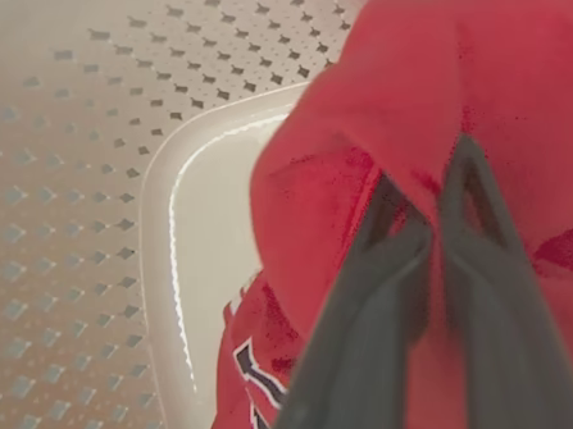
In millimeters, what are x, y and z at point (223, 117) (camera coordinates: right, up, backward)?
(-29, 46, -311)

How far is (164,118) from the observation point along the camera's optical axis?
29.0 centimetres

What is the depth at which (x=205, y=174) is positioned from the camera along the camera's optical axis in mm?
325

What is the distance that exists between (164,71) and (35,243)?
7.5cm

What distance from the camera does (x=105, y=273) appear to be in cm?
28.8

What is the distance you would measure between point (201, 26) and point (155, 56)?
0.077 ft

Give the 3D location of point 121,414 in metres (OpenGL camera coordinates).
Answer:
(-0.062, -0.077, -0.286)

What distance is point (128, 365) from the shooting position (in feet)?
0.971

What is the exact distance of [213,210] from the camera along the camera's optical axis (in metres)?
0.329

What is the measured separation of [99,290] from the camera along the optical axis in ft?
0.932

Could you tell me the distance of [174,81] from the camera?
0.269 meters

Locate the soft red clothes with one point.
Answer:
(532, 82)

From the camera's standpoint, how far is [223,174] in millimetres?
326
